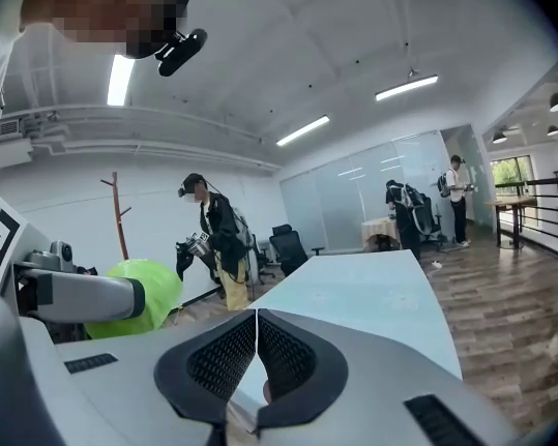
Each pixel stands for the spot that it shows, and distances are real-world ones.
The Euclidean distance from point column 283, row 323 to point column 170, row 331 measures 0.064m.
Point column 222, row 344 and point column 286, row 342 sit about 0.035m from each other.
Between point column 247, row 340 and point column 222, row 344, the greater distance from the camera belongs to point column 247, row 340.
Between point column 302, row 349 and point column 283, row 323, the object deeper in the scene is point column 283, row 323.
